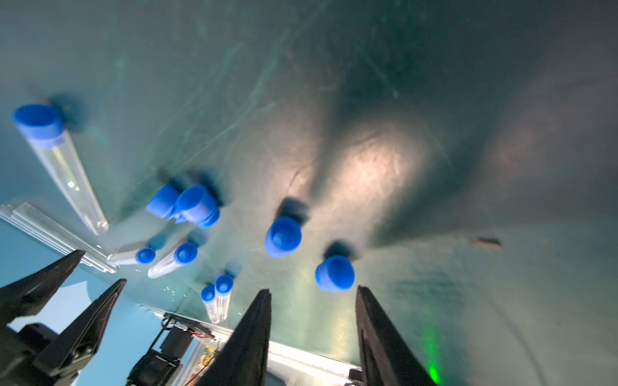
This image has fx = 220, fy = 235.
Question: Compared with point column 342, row 176, is point column 75, row 158 closer to the camera? Write 1 for yes and 0 for no.
Answer: 0

Question: Is point column 166, row 43 more than 9 cm from where the picture was taken? Write 1 for yes and 0 for no.
Answer: 0

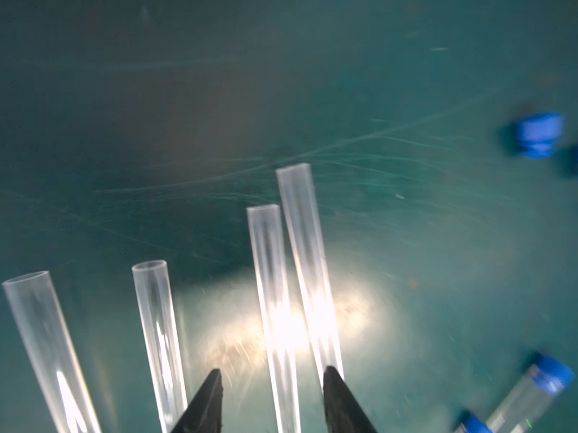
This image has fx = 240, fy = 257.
Question: Compared with point column 415, row 214, is point column 205, row 196 closer to the camera? Write 1 for yes and 0 for no.
Answer: 1

Question: Is point column 168, row 397 more than 7 cm from where the picture was taken? Write 1 for yes and 0 for no.
Answer: 1

